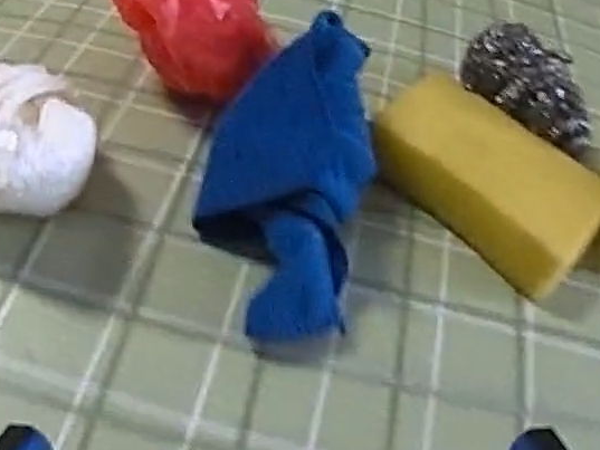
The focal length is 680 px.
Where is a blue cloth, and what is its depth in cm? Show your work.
Location: (298, 176)
Endpoints: (206, 160), (364, 193)
Span in pixels = sqrt((364 - 206)^2 + (193 - 160)^2) = 161 px
Actual span ≈ 5.8 cm
Distance = focal length * actual span / span in pixels = 680 * 5.8 / 161 = 24.5 cm
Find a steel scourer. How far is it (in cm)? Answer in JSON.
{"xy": [527, 82], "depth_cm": 28.3}
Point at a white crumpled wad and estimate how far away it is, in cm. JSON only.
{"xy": [10, 156], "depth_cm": 21.5}
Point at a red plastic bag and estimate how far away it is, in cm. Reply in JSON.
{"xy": [192, 15], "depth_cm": 25.9}
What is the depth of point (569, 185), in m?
0.263
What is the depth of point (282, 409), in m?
0.210
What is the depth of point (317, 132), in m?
0.228
